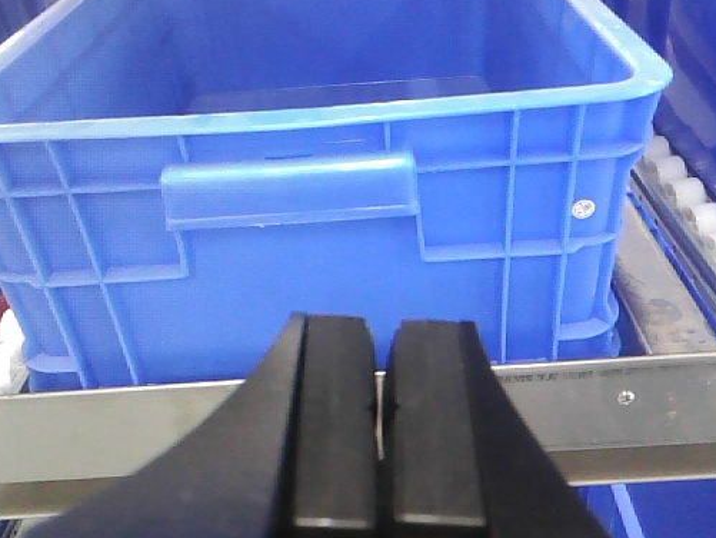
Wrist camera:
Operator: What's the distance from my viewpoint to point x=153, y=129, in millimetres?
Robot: approximately 276 millimetres
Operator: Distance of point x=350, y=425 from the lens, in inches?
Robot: approximately 3.8 inches
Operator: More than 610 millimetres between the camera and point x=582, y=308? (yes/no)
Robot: no
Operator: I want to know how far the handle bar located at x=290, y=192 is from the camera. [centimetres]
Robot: approximately 28.6 centimetres
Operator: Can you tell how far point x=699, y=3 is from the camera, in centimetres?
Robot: approximately 47.7 centimetres
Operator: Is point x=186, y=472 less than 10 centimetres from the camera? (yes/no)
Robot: yes
